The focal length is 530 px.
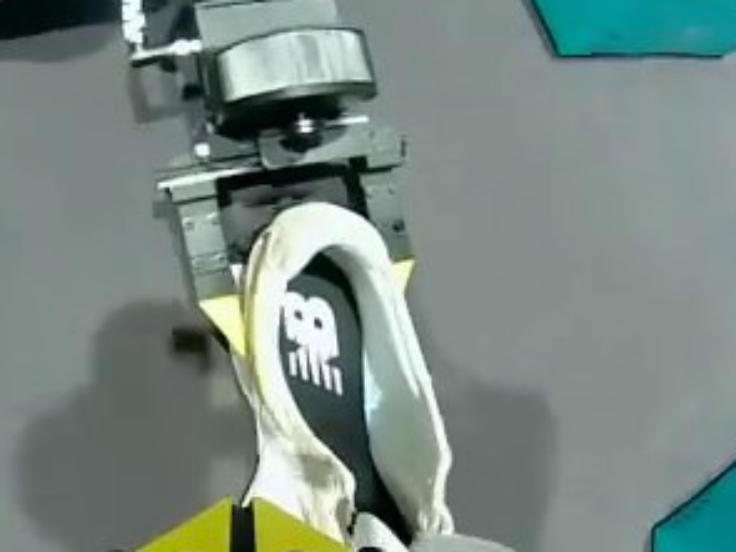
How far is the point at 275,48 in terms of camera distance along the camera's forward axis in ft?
0.61

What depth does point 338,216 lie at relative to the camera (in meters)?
0.22

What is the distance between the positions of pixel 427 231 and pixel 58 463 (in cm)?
28.4

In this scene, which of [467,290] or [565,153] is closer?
[467,290]

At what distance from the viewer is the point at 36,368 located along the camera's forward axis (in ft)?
0.90

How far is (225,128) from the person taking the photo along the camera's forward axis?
233 mm

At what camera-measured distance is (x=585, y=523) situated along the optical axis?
37.2 cm

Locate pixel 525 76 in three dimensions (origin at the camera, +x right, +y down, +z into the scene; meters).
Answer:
(0.133, -0.158, 0.394)

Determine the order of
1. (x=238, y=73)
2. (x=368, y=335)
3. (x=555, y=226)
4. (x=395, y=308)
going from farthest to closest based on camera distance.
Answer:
1. (x=555, y=226)
2. (x=368, y=335)
3. (x=395, y=308)
4. (x=238, y=73)

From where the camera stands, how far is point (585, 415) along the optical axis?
0.38 m

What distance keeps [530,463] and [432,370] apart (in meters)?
0.11

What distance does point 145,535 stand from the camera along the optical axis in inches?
11.09

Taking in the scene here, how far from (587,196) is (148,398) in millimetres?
355

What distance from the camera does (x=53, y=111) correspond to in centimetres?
29.2

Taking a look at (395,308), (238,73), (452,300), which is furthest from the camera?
(452,300)

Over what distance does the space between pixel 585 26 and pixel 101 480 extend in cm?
48.2

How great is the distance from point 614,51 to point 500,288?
0.839 feet

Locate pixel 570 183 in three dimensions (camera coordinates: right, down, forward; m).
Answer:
(0.162, -0.073, 0.393)

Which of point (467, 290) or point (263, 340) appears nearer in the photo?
point (263, 340)

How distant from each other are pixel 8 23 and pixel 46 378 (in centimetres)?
26.0

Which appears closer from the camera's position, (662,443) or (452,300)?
(452,300)

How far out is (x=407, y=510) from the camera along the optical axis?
271 mm

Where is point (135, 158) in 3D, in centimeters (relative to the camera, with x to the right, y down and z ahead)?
(-14.3, -7.7, 30.5)
